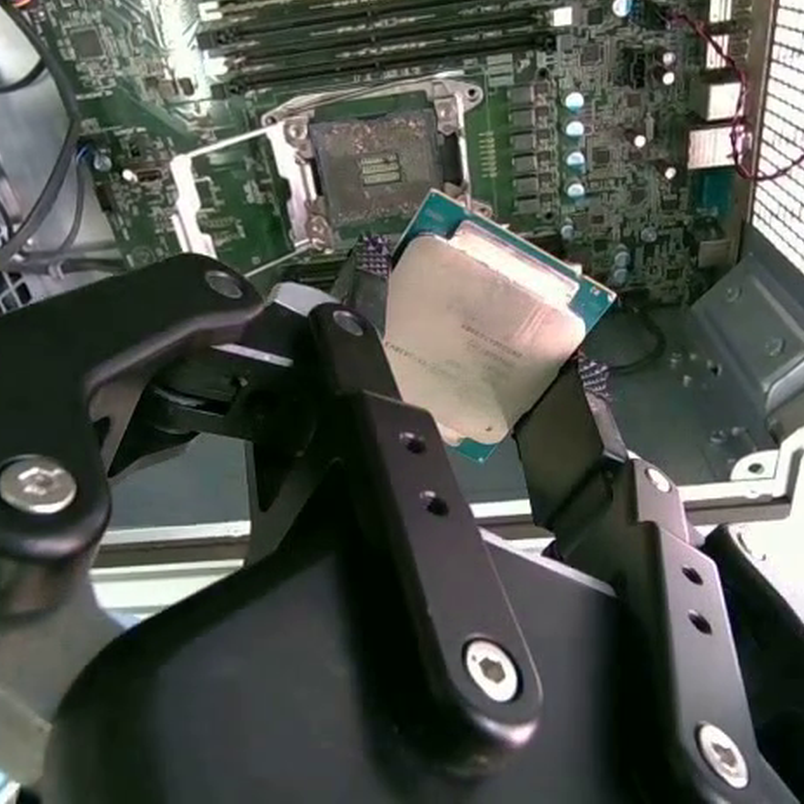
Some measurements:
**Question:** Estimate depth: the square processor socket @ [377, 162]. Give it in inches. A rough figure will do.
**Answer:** Approximately 13 in.

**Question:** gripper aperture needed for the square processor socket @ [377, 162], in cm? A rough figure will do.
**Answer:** Around 6 cm, I'd say.

